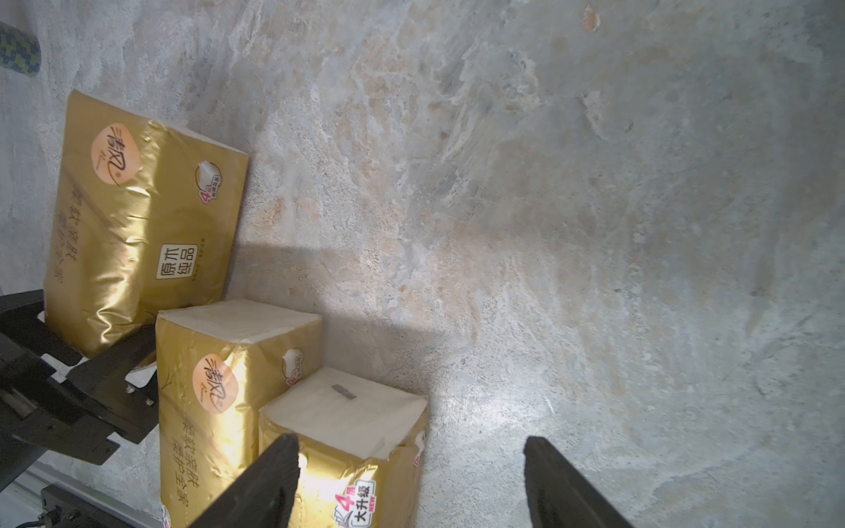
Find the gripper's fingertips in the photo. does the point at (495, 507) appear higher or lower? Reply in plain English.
In the photo, the point at (495, 507) appears lower than the gripper's fingertips.

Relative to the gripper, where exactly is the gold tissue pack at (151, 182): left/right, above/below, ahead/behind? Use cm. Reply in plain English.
In the tool frame, the gold tissue pack at (151, 182) is offset from the fingertips by 15.9 cm left, 5.7 cm up and 12.2 cm forward.

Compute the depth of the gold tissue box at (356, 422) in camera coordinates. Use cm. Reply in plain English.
From where the picture was taken, the gold tissue box at (356, 422) is about 16.8 cm away.

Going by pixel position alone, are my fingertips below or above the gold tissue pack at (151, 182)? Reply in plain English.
In the picture, the fingertips are below the gold tissue pack at (151, 182).

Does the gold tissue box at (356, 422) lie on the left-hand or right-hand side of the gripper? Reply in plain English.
Relative to my fingers, the gold tissue box at (356, 422) is on my left.

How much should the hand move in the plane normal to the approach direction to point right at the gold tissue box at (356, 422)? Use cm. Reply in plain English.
Aligning the claw with the gold tissue box at (356, 422) in the gripper frame takes 3.1 cm left and 5.5 cm down.

